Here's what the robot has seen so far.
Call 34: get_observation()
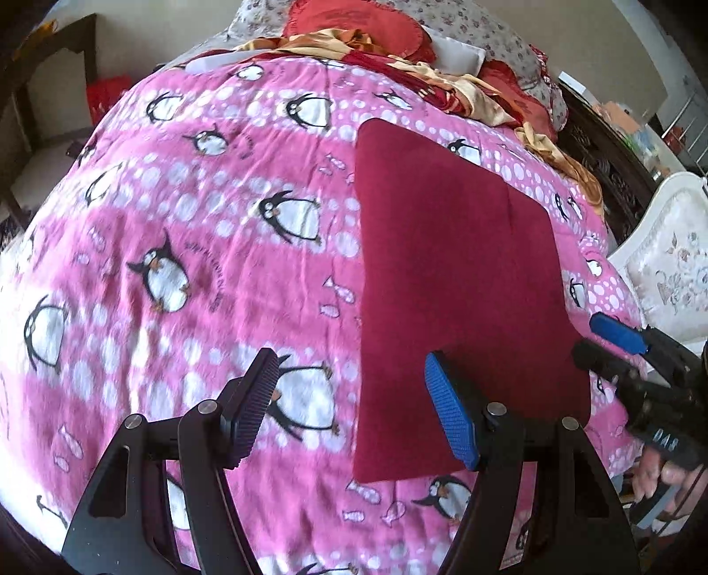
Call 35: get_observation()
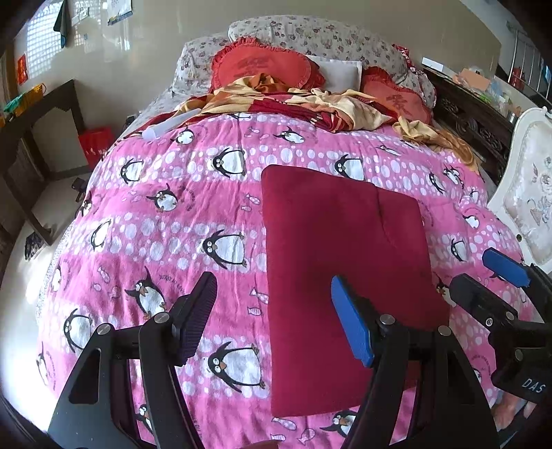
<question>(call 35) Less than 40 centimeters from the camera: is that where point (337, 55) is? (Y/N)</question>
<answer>N</answer>
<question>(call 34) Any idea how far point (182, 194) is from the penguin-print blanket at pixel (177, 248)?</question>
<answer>roughly 4.8 centimeters</answer>
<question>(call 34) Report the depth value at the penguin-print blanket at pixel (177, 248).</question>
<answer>roughly 16.2 centimeters</answer>
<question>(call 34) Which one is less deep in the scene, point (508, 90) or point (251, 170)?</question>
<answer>point (251, 170)</answer>
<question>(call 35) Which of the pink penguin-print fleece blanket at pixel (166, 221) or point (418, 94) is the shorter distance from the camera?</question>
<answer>the pink penguin-print fleece blanket at pixel (166, 221)</answer>
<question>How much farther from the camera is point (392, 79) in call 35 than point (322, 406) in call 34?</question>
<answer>59.1 centimeters</answer>
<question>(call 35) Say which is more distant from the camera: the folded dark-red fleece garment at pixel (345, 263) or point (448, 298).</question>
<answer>point (448, 298)</answer>
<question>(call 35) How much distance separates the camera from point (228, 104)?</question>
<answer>roughly 36.8 centimeters</answer>
